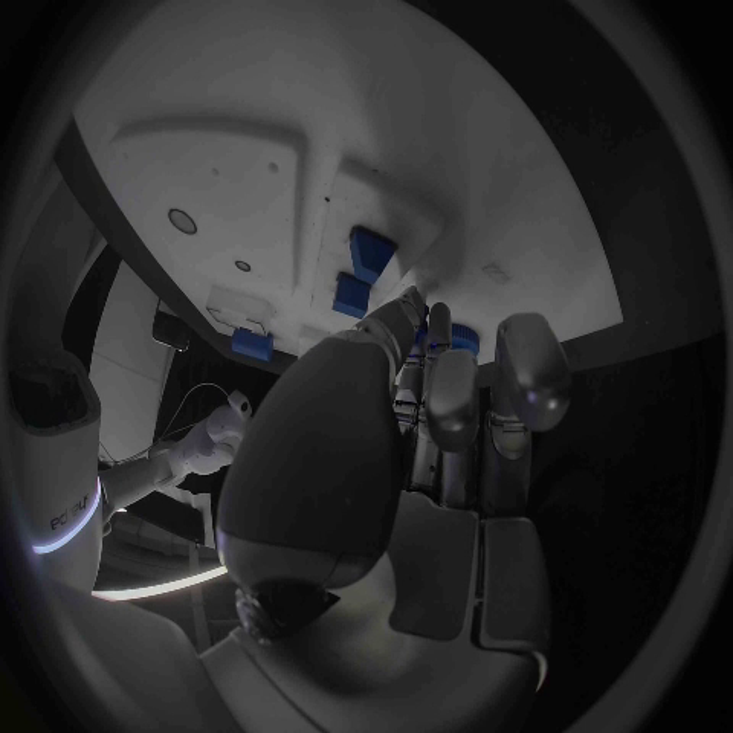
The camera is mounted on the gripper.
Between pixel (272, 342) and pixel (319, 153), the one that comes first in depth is pixel (319, 153).
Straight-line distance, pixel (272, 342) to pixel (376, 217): 0.264 m.
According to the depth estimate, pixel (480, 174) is 0.062 m from the camera.
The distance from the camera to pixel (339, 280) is 0.123 m.
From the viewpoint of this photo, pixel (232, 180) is 0.068 m away.
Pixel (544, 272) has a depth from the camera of 0.092 m.
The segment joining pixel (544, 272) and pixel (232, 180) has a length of 0.171 m.
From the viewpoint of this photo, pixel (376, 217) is 0.083 m away.
